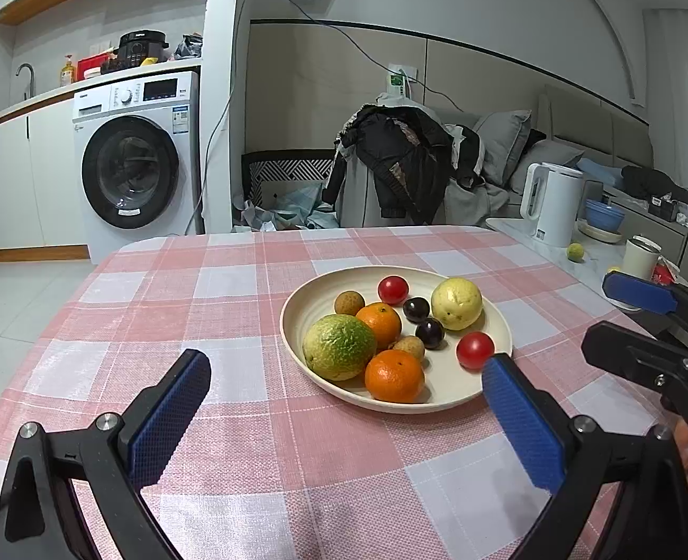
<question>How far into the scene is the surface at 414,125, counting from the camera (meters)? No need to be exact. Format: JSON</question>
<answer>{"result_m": 1.06}</answer>
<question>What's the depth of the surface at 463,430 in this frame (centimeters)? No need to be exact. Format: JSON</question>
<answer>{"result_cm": 20}</answer>
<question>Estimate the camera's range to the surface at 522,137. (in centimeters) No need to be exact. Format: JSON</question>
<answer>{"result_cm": 129}</answer>
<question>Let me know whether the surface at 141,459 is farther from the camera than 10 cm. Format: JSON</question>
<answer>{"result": false}</answer>
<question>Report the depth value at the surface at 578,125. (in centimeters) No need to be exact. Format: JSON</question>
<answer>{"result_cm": 171}</answer>
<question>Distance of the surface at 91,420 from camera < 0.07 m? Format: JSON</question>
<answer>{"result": false}</answer>
